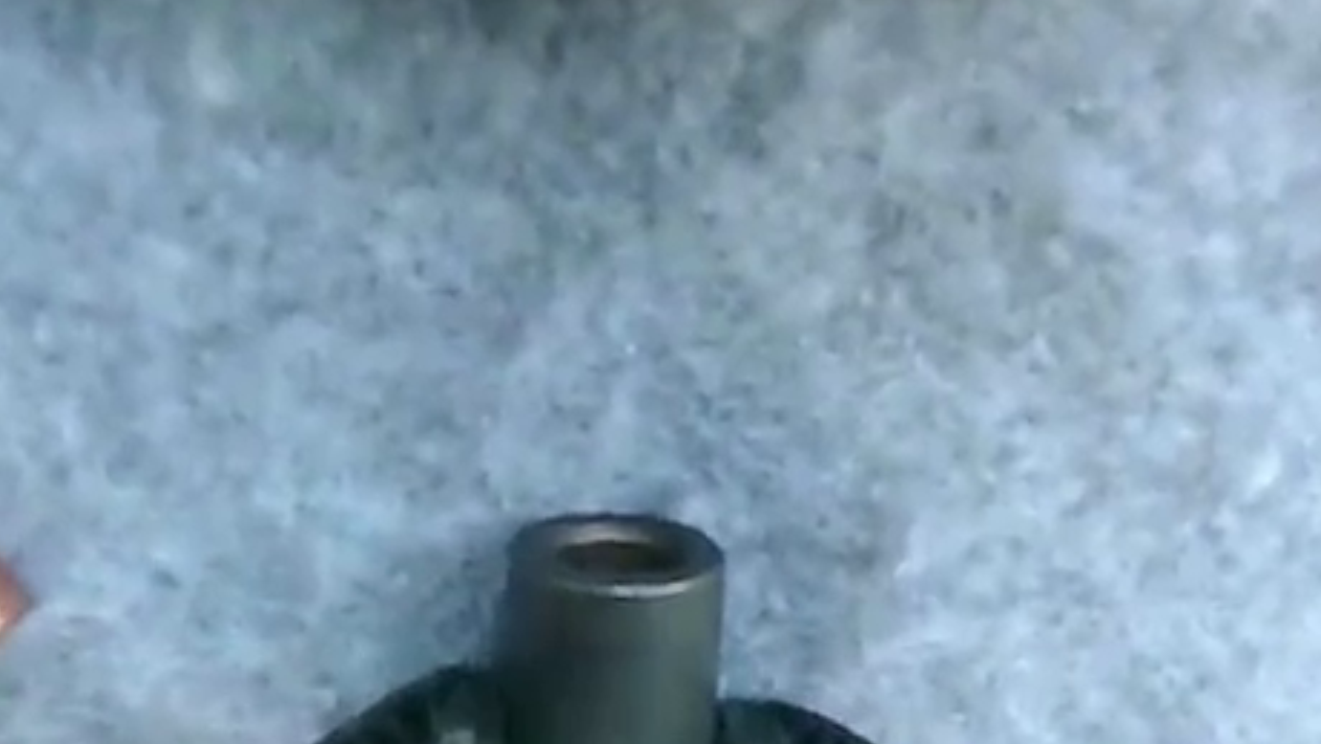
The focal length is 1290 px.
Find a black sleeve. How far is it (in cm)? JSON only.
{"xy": [610, 685], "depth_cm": 10.3}
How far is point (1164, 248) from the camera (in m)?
0.108
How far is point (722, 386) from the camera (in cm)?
10.9
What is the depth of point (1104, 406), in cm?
11.2
